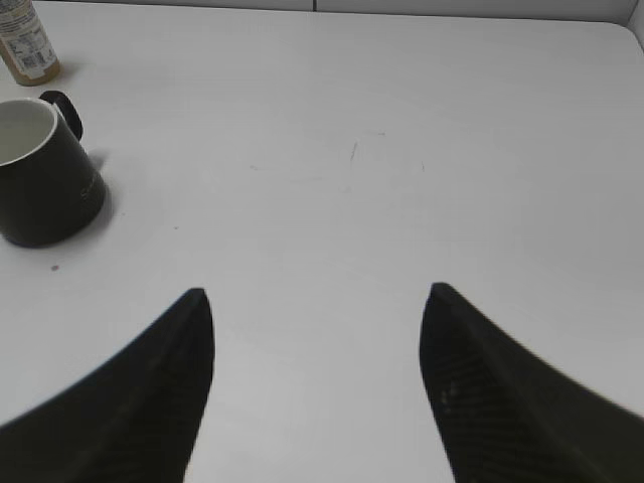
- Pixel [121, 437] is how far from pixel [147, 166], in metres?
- About 0.434m.
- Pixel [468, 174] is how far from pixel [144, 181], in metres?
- About 0.297m.
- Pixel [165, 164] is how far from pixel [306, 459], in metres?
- About 0.296m.
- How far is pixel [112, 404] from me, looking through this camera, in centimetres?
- Approximately 7.3cm.
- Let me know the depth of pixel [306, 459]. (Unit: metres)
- Roughly 0.304m.
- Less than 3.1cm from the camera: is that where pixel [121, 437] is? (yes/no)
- no
